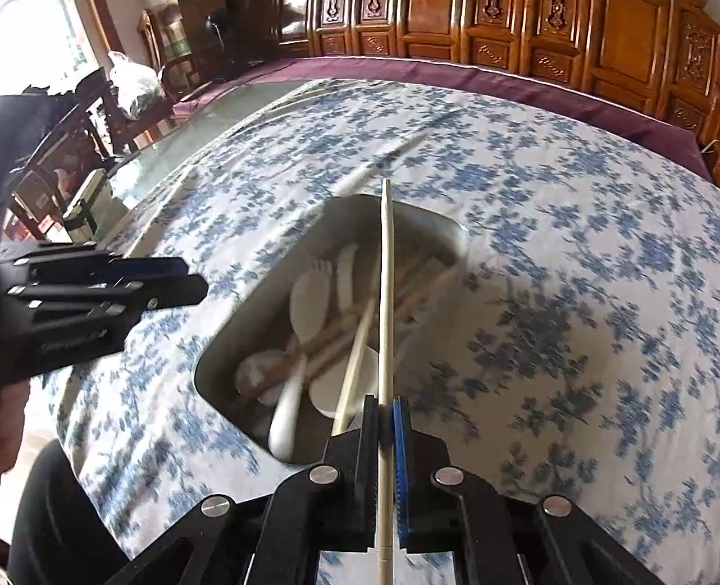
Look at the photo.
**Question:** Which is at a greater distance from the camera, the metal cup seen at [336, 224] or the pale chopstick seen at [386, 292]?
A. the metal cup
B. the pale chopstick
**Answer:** A.

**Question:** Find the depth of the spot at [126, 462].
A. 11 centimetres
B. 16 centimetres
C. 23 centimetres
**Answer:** C.

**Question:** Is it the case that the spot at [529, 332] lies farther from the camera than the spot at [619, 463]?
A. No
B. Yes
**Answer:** B.

